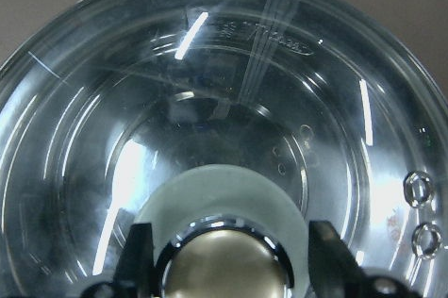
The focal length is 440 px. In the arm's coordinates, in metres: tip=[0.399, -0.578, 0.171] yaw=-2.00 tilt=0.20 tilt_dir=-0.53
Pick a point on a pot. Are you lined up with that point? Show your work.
Pot: at (188, 96)
Where the gripper would land: (229, 244)
Gap right in the image ≈ -0.014 m
Gap up in the image ≈ 0.063 m
Image right, in the arm's axes = (cos(yaw), sin(yaw)) = (cos(-2.00), sin(-2.00)) = (-0.416, -0.909)
Image up, in the arm's axes = (-sin(yaw), cos(yaw)) = (0.909, -0.416)
Move = gap right · image right + gap up · image up = -0.014 · (-0.416, -0.909) + 0.063 · (0.909, -0.416) = (0.063, -0.013) m
Target = tip + move = (0.399, -0.578) + (0.063, -0.013) = (0.462, -0.591) m
Length of the move = √(0.063² + (-0.013)²) = 0.064 m
Lined up (within 0.02 m)? 0.064 ≥ 0.02, so no
